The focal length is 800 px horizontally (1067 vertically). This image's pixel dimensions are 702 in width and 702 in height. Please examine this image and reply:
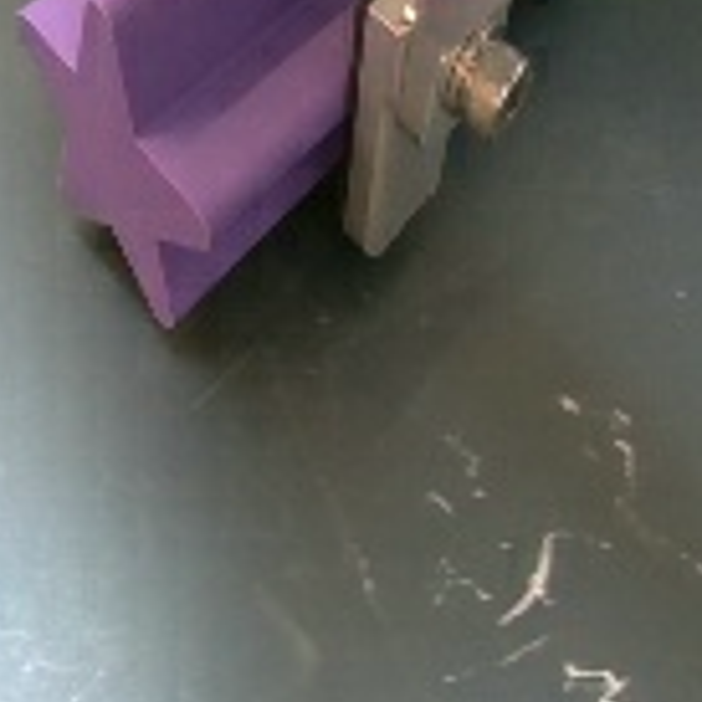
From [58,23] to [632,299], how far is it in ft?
0.350

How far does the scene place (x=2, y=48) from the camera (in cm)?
15.2

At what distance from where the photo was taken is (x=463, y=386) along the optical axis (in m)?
0.138

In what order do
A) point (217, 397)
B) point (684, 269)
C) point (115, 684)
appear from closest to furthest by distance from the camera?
point (115, 684)
point (217, 397)
point (684, 269)

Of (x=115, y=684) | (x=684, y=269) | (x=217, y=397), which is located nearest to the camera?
(x=115, y=684)

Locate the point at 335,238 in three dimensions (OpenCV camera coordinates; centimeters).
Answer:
(-0.3, -1.6, 14.7)

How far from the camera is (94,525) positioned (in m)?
0.117

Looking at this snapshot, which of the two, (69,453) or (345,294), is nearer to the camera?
(69,453)

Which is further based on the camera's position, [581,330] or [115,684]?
[581,330]

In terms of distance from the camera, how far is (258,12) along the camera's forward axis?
116mm

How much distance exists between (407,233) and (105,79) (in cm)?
6.5

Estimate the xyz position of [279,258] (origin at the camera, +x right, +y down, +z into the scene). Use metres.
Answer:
(-0.013, -0.012, 0.142)

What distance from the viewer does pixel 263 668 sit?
0.373 ft

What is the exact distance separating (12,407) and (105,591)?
0.090 ft

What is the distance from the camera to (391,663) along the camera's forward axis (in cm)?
11.8

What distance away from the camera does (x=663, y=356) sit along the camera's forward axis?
14.9 centimetres

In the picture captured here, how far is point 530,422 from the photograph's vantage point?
0.453 feet

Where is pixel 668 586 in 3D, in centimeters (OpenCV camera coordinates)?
(4.7, 2.6, 13.0)

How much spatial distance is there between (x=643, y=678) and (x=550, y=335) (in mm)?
44

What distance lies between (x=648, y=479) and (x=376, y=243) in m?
0.052

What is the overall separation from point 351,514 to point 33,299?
0.059 m

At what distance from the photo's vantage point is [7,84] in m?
0.148

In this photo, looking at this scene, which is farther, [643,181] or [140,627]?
[643,181]
